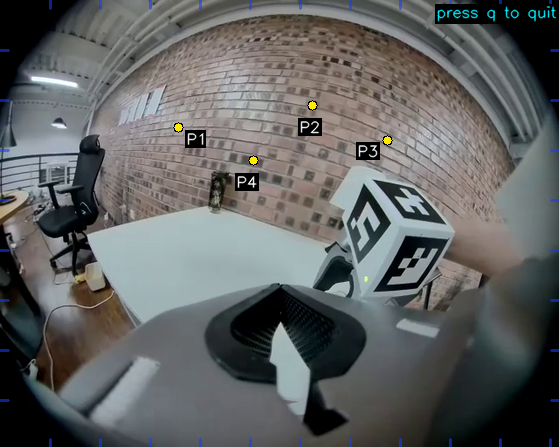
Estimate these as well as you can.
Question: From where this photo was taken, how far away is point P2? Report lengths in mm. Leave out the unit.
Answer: 522

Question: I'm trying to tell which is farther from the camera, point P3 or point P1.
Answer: point P1

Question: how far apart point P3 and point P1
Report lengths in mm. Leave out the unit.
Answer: 1284

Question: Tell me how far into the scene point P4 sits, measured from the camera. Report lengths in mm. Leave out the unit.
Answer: 634

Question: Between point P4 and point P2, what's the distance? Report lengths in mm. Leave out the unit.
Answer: 410

